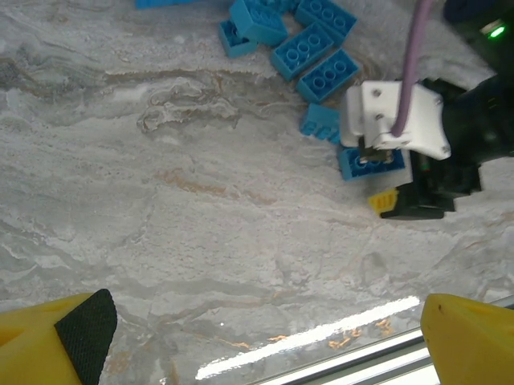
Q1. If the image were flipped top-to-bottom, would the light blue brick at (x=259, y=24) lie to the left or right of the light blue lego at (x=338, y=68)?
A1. left

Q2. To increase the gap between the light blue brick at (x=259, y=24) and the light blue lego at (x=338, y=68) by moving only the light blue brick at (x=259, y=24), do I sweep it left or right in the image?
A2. left

